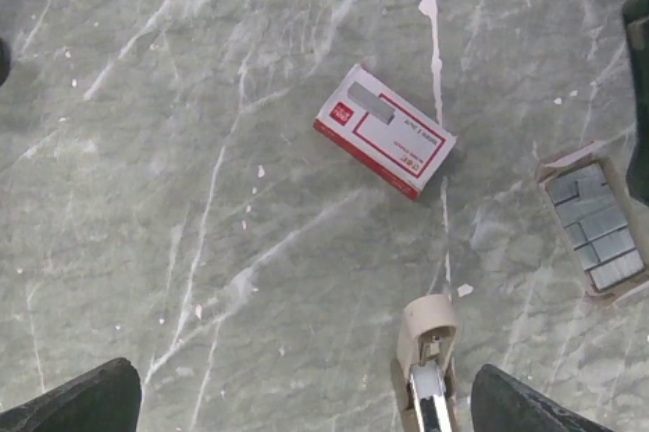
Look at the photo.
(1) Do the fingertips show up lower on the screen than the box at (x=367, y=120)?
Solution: Yes.
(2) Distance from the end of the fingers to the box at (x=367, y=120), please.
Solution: 20.5cm.
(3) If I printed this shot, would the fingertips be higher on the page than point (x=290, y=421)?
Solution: Yes.
